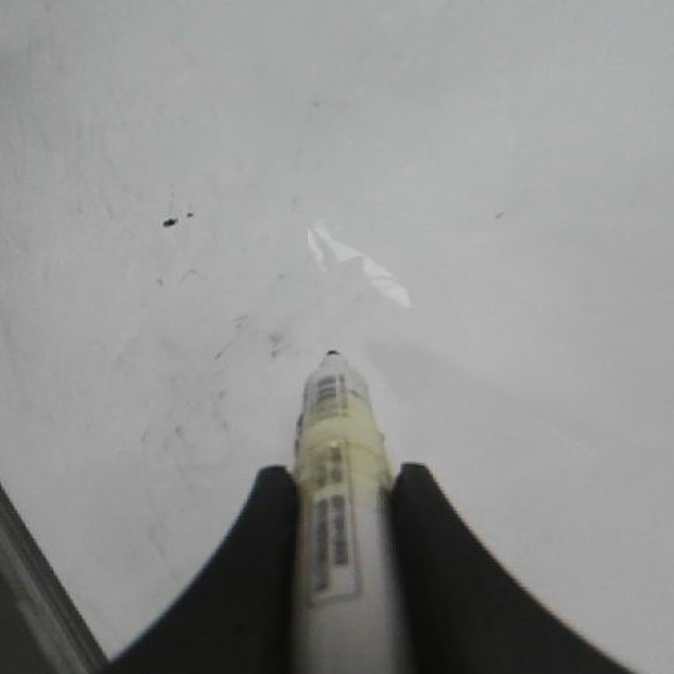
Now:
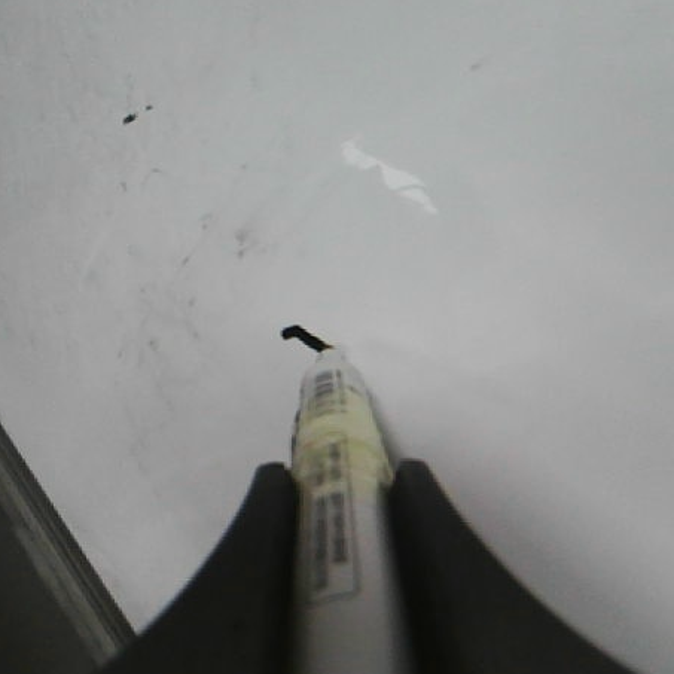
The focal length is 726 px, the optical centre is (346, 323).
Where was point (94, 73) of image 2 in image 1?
[137, 177]
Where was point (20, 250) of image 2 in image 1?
[45, 332]
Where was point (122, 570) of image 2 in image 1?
hidden
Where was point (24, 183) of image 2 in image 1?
[55, 269]
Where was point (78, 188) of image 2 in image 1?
[112, 279]
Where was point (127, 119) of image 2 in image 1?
[167, 223]
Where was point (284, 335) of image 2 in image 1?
hidden
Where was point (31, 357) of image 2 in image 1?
[49, 435]
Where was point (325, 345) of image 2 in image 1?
hidden
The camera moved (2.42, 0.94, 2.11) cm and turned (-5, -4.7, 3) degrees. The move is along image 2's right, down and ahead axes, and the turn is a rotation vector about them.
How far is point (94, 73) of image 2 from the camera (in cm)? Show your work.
In image 1: (137, 177)
Lens distortion: small
Without the rotation = (137, 177) rotated by (5, 4.7, -3) degrees = (188, 123)
Parallax in x = 188 − 94 = 94 px
Pixels from centre = 188 − 346 = -158 px
Depth = (focal length × move right − pixels from centre × move ahead) / parallax = (726 × 2.42 − (-158) × 2.11) / 94 = (1756.92 − (-333.38)) / 94 = 2090.3 / 94 = 22.2 cm
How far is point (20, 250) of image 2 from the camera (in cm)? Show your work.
In image 1: (45, 332)
Lens distortion: small
Without the rotation = (45, 332) rotated by (5, 4.7, -3) degrees = (111, 283)
Parallax in x = 111 − 20 = 91 px
Pixels from centre = 111 − 346 = -235 px
Depth = (focal length × move right − pixels from centre × move ahead) / parallax = (726 × 2.42 − (-235) × 2.11) / 91 = (1756.92 − (-495.85)) / 91 = 2252.77 / 91 = 24.8 cm
